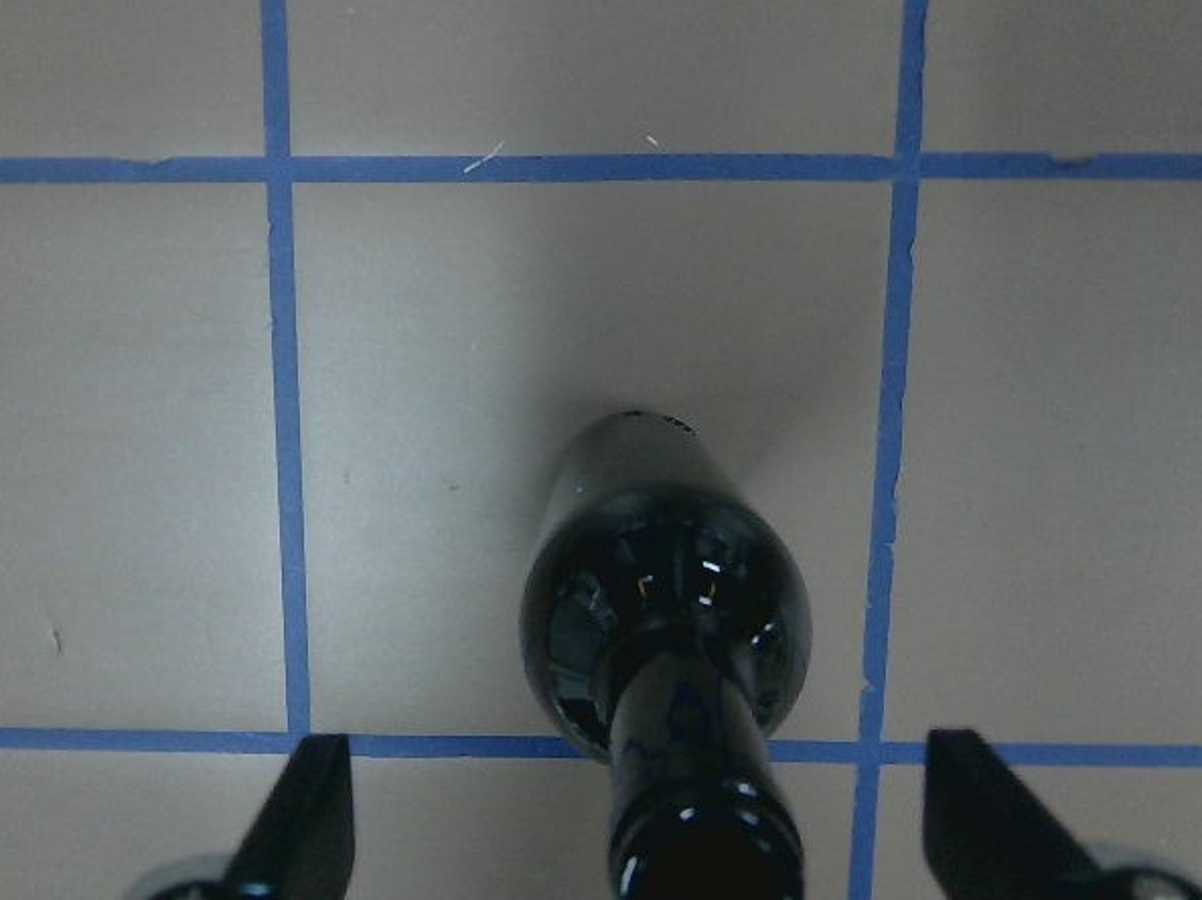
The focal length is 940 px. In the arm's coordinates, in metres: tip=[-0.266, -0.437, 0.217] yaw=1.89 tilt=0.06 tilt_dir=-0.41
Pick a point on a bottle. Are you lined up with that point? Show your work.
Bottle: pixel (663, 607)
Where the gripper would land: (631, 753)
Gap right in the image ≈ 0.008 m
Gap up in the image ≈ 0.009 m
Image right, in the arm's axes = (cos(yaw), sin(yaw)) = (cos(1.89), sin(1.89)) = (-0.314, 0.949)
Image up, in the arm's axes = (-sin(yaw), cos(yaw)) = (-0.949, -0.314)
Move = gap right × image right + gap up × image up = 0.008 × (-0.314, 0.949) + 0.009 × (-0.949, -0.314) = (-0.011, 0.005) m
Goal = tip + move = (-0.266, -0.437) + (-0.011, 0.005) = (-0.277, -0.432) m
Length of the move = √((-0.011)² + 0.005²) = 0.012 m
Lined up (within 0.02 m)? 0.012 < 0.02, so yes
